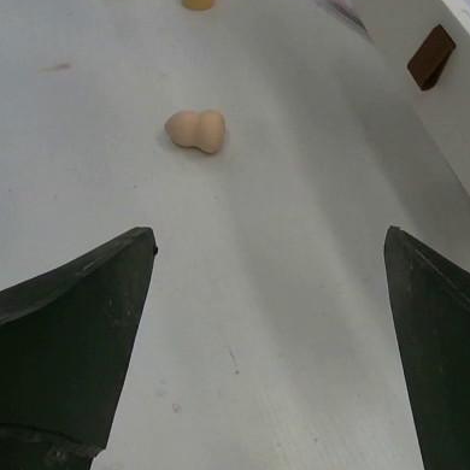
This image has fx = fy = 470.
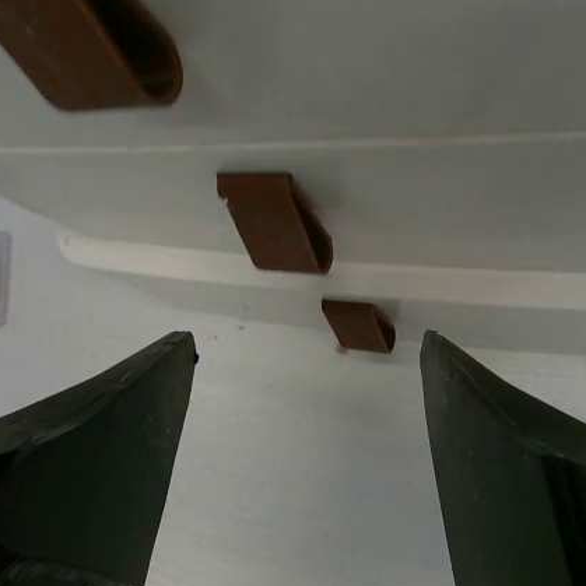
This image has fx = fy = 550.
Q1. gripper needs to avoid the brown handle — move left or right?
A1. Right.

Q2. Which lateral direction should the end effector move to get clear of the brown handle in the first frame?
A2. Left.

